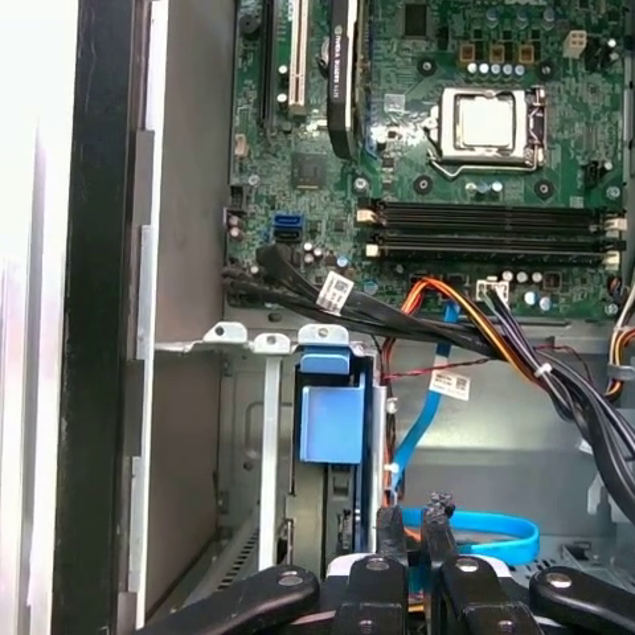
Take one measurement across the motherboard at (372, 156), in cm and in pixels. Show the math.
Physical size ≈ 24.1 cm
Edge pixels: (231, 154), (621, 160)
Size in the image = √((621 - 231)² + (160 - 154)²) = 390 px
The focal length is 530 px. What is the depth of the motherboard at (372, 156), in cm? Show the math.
Depth = focal length · physical size / size in the image = 530 · 24.1 / 390 = 32.8 cm
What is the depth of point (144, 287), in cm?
17.1
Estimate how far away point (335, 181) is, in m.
0.323
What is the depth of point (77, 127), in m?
0.166
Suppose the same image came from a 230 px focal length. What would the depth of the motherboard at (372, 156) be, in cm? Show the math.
Depth = focal length · physical size / size in the image = 230 · 24.1 / 390 = 14.2 cm
